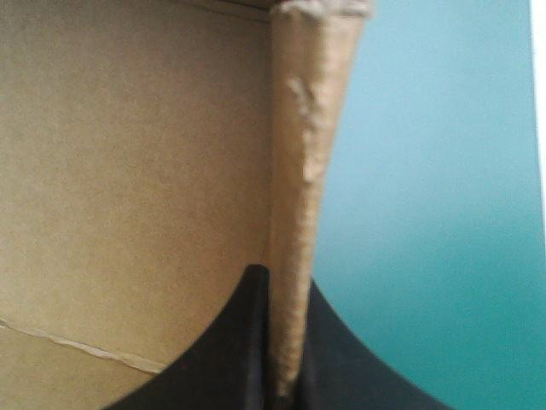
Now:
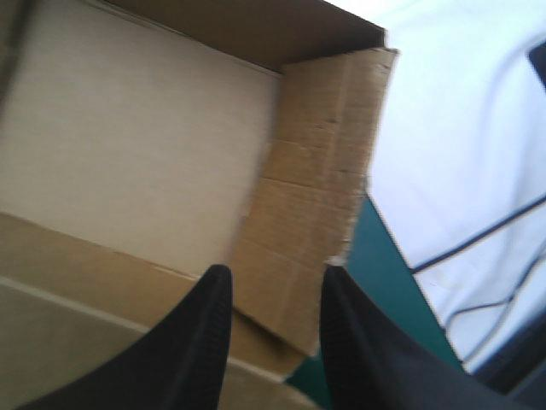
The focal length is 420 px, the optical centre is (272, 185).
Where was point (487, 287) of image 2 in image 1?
out of view
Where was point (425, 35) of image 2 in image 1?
out of view
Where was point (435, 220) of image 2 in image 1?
out of view
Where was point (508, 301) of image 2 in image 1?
out of view
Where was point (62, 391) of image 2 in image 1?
on the gripper
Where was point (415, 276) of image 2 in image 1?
out of view
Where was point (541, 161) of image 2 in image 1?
out of view
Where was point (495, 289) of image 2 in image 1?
out of view
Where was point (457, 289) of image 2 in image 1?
out of view
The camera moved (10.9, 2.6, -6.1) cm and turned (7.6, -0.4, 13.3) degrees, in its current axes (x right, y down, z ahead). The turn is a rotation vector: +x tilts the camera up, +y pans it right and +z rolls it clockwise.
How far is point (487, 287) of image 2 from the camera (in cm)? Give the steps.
Match in image 1: out of view, so can't triangulate
Depth by eye ≈ 34.5 cm
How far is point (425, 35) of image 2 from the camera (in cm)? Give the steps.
Match in image 1: out of view, so can't triangulate
Depth by eye ≈ 35.0 cm
